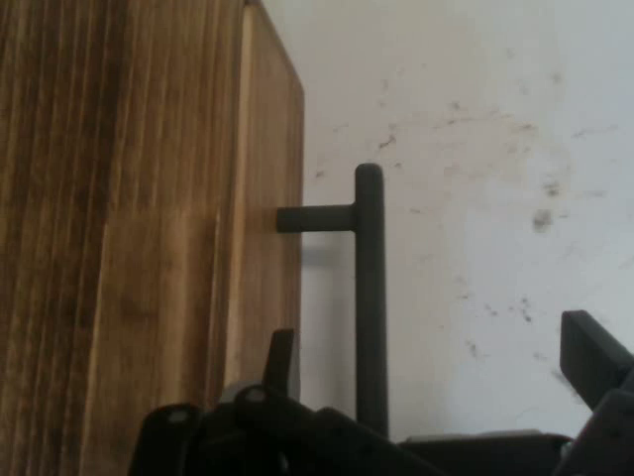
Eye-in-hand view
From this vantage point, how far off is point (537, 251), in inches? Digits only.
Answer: 13.5
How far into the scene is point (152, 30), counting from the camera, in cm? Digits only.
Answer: 26.6
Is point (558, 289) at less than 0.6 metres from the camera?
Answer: Yes
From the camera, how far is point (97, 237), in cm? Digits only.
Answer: 24.5
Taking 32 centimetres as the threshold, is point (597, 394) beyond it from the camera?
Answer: No
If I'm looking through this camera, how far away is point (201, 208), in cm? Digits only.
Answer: 24.0
